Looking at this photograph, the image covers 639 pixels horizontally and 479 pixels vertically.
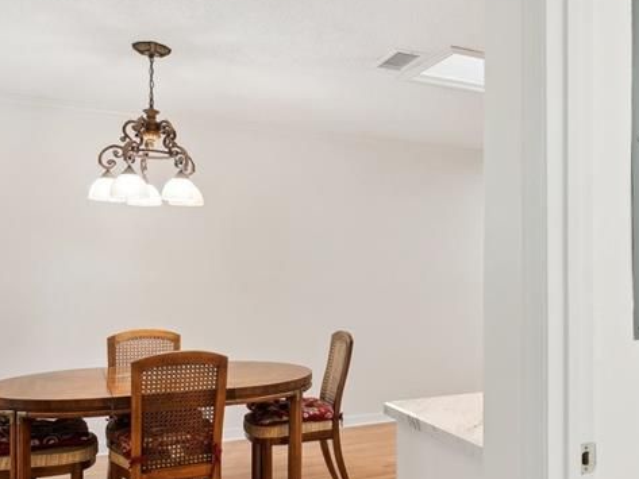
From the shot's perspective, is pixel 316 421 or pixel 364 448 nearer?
pixel 316 421

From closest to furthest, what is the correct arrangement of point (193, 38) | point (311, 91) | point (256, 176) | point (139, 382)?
point (139, 382)
point (193, 38)
point (311, 91)
point (256, 176)

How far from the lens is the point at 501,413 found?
53.0 inches

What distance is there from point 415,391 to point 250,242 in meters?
1.91

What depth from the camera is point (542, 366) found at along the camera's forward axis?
1.24 m

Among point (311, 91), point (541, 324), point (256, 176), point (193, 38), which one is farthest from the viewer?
point (256, 176)

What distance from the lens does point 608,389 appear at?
1329 mm

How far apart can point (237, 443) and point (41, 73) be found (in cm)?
272

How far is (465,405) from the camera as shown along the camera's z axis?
1.84 metres

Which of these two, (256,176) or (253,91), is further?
(256,176)

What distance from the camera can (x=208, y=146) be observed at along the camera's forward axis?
5.42 meters

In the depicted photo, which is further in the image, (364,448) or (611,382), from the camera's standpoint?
(364,448)

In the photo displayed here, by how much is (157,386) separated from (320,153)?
3.07 metres

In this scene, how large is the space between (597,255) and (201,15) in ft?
7.99

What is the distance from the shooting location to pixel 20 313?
5.04m

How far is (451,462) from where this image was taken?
5.25 ft

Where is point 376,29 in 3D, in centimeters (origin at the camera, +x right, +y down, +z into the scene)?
(28, -98, 334)

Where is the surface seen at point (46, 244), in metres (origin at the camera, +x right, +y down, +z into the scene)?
(-1.74, 0.05, 5.11)

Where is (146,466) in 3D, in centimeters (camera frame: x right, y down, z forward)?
(-69, 94, 308)

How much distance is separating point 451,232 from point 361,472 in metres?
2.52

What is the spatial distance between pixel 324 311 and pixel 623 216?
4.45 m

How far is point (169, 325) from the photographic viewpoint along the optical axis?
17.4ft

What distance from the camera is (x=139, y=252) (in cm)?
528
